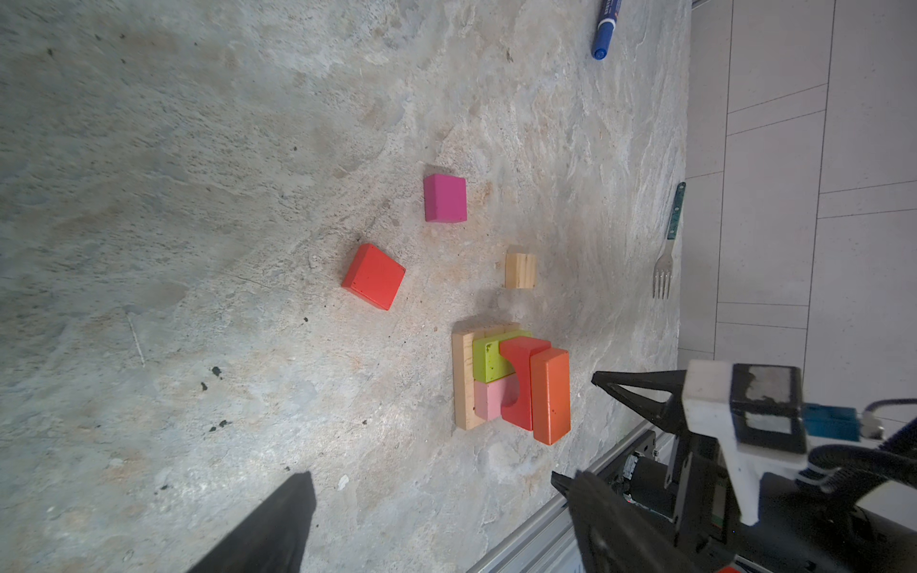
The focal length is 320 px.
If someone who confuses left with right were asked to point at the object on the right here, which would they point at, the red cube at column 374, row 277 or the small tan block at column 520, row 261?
the red cube

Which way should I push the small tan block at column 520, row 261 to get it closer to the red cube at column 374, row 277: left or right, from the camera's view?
left

